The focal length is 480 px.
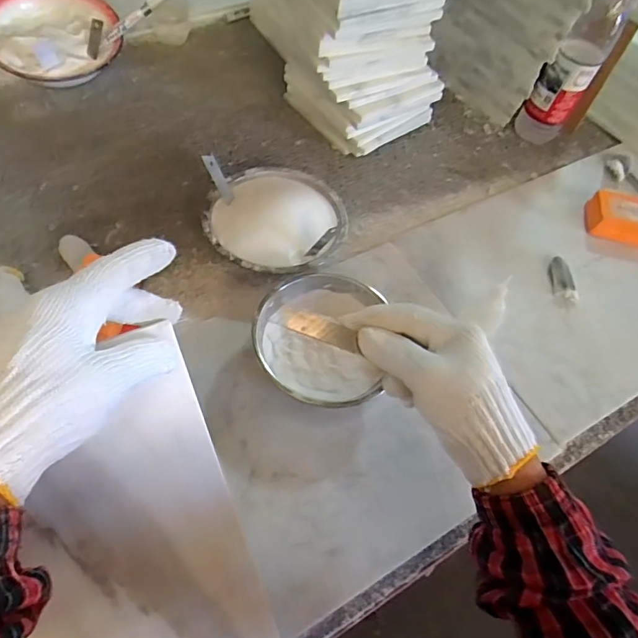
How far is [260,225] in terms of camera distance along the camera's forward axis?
55.7 centimetres

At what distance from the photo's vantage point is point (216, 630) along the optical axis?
0.34 meters

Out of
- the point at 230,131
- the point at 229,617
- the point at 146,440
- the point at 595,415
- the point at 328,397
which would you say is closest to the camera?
the point at 146,440

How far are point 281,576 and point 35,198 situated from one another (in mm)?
527

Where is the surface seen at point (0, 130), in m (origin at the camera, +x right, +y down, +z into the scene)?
(-0.437, -0.258, 0.640)

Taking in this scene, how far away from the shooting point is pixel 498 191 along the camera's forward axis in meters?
0.71

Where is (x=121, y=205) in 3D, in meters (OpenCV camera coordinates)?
(-0.253, -0.145, 0.604)

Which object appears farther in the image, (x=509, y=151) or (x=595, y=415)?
(x=509, y=151)

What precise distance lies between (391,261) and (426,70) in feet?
0.95

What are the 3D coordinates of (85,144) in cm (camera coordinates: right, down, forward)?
(-32.2, -24.0, 65.0)

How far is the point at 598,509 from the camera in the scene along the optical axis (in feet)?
4.78

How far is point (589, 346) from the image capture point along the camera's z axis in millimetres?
585

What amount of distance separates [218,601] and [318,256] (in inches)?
13.91

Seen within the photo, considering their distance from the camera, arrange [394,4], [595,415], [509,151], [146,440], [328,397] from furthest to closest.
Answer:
1. [509,151]
2. [394,4]
3. [595,415]
4. [328,397]
5. [146,440]

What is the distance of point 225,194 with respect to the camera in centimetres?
56.6

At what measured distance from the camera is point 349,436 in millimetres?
478

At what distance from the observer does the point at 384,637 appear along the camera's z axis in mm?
1074

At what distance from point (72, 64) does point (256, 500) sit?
2.137 feet

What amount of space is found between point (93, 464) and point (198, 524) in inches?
3.39

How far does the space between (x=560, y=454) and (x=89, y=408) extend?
46.4cm

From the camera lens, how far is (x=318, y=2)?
0.57 metres

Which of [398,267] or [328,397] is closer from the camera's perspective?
[328,397]

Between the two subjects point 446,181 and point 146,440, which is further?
point 446,181
